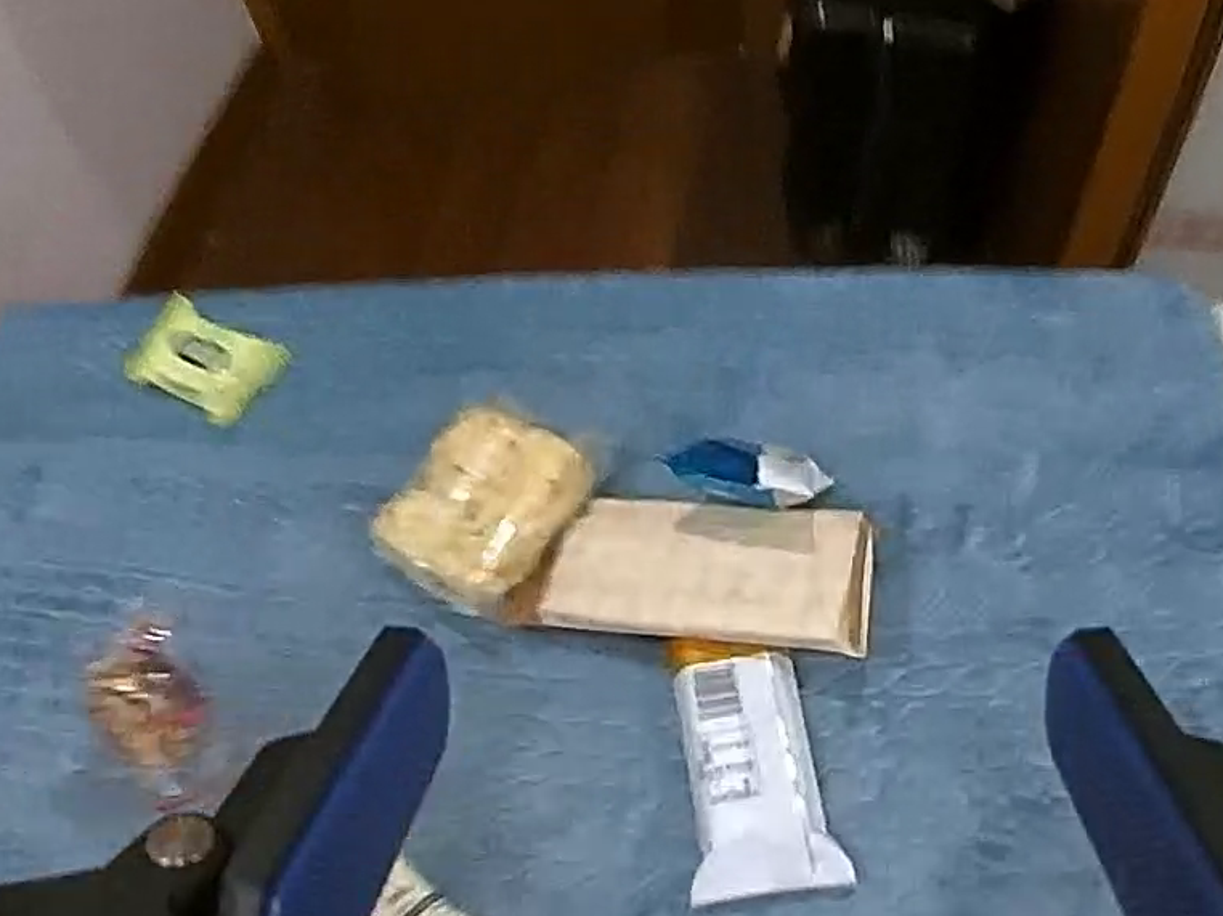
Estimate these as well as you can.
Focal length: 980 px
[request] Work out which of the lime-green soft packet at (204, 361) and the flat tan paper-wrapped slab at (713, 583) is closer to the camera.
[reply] the flat tan paper-wrapped slab
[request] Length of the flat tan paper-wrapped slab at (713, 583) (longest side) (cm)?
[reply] 12 cm
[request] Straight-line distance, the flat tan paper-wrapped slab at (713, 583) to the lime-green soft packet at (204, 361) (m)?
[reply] 0.27 m
